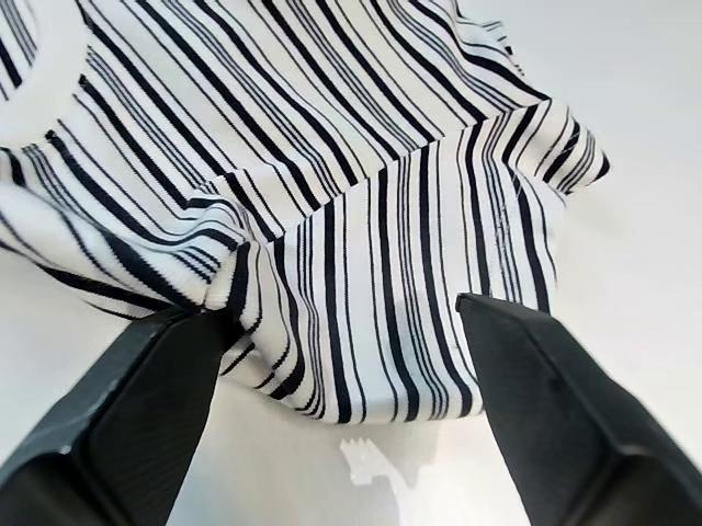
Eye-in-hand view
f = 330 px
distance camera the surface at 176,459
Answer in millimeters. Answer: It's 70 millimeters away.
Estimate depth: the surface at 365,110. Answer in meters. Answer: Depth: 0.165 meters.
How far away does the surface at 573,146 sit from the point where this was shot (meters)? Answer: Approximately 0.165 meters.
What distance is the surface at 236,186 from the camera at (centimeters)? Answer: 13.4 centimeters from the camera.
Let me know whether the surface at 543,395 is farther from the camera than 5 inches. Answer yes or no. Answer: no
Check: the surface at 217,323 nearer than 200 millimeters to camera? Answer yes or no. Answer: yes
